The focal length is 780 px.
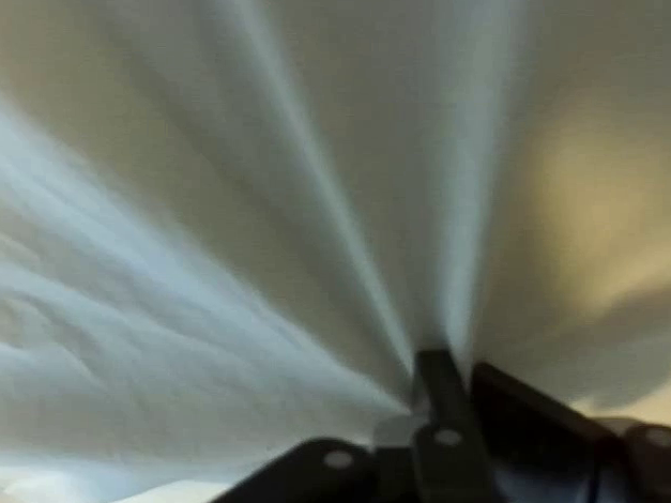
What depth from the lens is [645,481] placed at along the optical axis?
10.9 cm

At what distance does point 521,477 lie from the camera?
134 mm

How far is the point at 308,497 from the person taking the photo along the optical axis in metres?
0.108

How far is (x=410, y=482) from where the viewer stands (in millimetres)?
121

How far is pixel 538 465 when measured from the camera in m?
0.119
